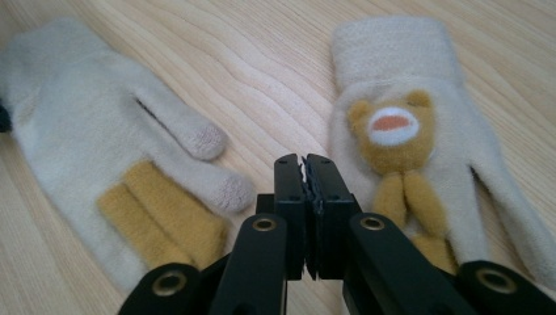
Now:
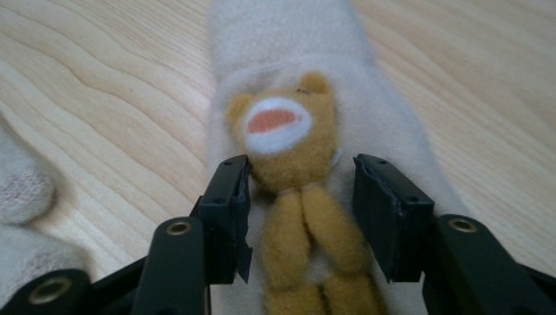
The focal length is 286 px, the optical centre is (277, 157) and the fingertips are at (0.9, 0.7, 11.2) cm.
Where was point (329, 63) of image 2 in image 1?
[430, 84]
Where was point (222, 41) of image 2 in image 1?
[346, 58]
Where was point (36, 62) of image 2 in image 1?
[200, 58]
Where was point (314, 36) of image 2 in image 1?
[419, 61]
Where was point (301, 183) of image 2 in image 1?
[406, 168]
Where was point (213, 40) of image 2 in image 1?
[338, 56]
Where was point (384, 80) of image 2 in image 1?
[470, 100]
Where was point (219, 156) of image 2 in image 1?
[341, 143]
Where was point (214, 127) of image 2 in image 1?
[337, 122]
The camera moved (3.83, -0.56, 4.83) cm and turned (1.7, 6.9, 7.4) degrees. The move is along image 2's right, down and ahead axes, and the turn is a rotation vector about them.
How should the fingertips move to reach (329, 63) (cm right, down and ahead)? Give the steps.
Same point in image 1: (430, 84)
Lens distortion: small
With the camera's turn undone = (430, 84) rotated by (-1.7, -6.9, -7.4) degrees = (378, 81)
Parallax in x = 378 - 329 = 49 px
Pixels from centre = 378 - 277 = 101 px
Depth = (focal length × move right - pixels from centre × move ahead) / parallax = (286 × 3.83 - 101 × 4.83) / 49 = (1095.38 - 487.83) / 49 = 607.55 / 49 = 12.4 cm
Right of the camera = (x - centre x) × depth / focal length = (329 - 277) × 12.4 / 286 = 2.3 cm
Down from the camera = (y - centre y) × depth / focal length = (63 - 157) × 12.4 / 286 = -4.1 cm
Offset = (right, down, depth) - fingertips = (2.3, -4.1, 12.4) - (0.9, 0.7, 11.2) = (1.4, -4.8, 1.2) cm
Is that point where the fingertips would close? no
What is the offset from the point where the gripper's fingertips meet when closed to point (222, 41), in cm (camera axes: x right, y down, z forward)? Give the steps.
Same point in image 1: (346, 58)
Lens distortion: small
With the camera's turn undone = (346, 58) rotated by (-1.7, -6.9, -7.4) degrees = (298, 64)
Parallax in x = 298 - 222 = 76 px
Pixels from centre = 298 - 277 = 21 px
Depth = (focal length × move right - pixels from centre × move ahead) / parallax = (286 × 3.83 - 21 × 4.83) / 76 = (1095.38 - 101.43) / 76 = 993.95 / 76 = 13.1 cm
Right of the camera = (x - centre x) × depth / focal length = (222 - 277) × 13.1 / 286 = -2.5 cm
Down from the camera = (y - centre y) × depth / focal length = (41 - 157) × 13.1 / 286 = -5.3 cm
Offset = (right, down, depth) - fingertips = (-2.5, -5.3, 13.1) - (0.9, 0.7, 11.2) = (-3.4, -6.0, 1.9) cm
Is that point where the fingertips would close? no
